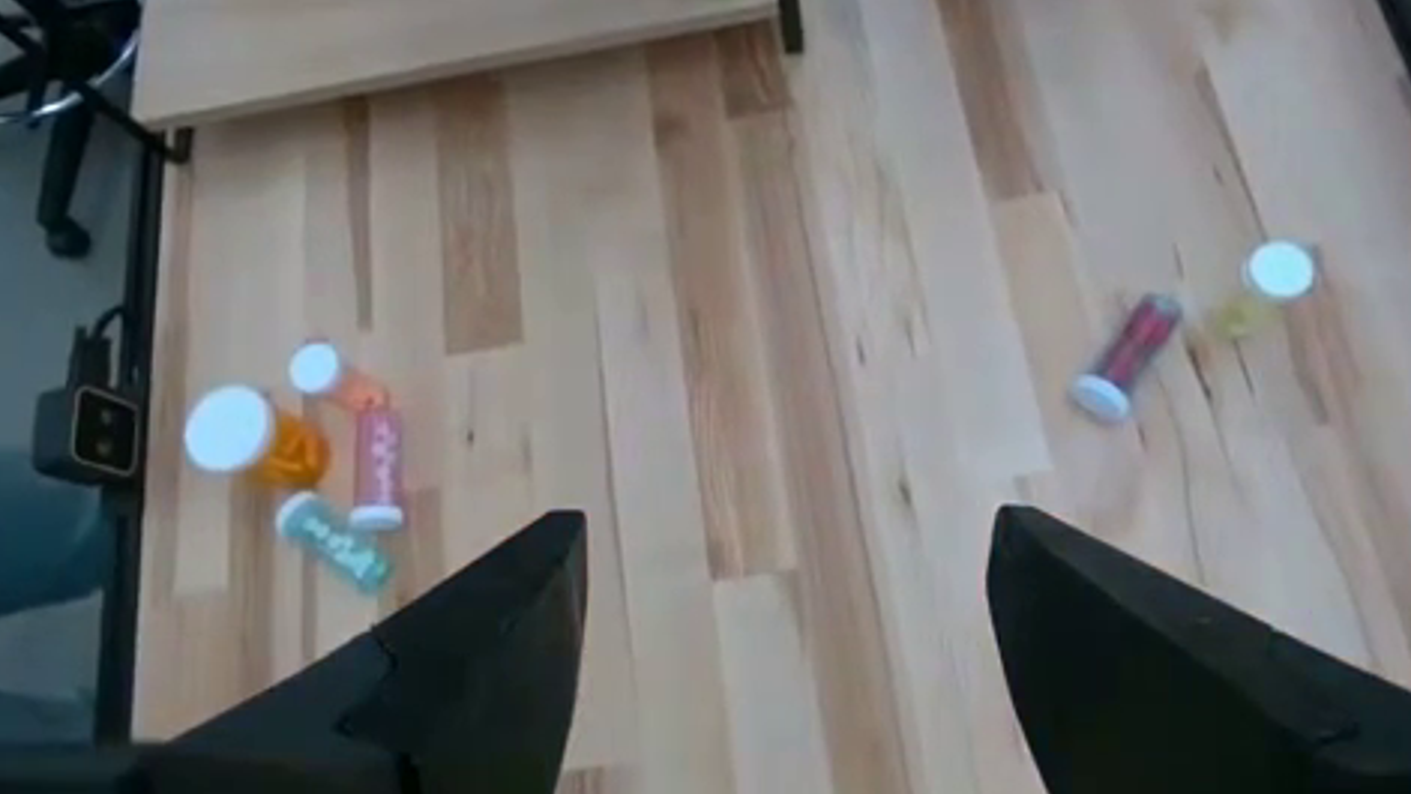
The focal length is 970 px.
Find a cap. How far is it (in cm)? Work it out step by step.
Location: (232, 414)
Edge pixels: (229, 388), (229, 471)
Span in pixels = 471 - 388 = 83 px
Physical span ~ 4.3 cm
Depth = focal length * physical span / span in pixels = 970 * 4.3 / 83 = 50.3 cm
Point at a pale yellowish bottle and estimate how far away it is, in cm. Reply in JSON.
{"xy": [1277, 271], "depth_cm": 42.2}
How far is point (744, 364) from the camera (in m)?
0.515
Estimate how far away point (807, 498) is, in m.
0.488
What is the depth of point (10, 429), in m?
1.550
